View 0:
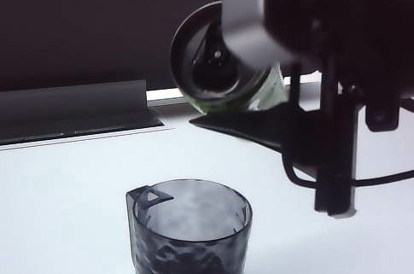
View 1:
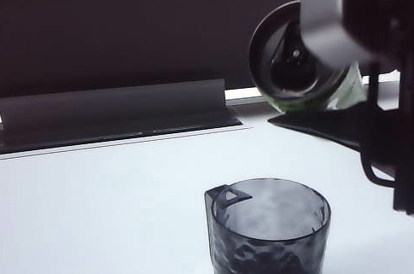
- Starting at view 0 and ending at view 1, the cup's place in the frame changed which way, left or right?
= right
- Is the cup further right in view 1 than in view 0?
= yes
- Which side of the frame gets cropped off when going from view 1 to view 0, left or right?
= left
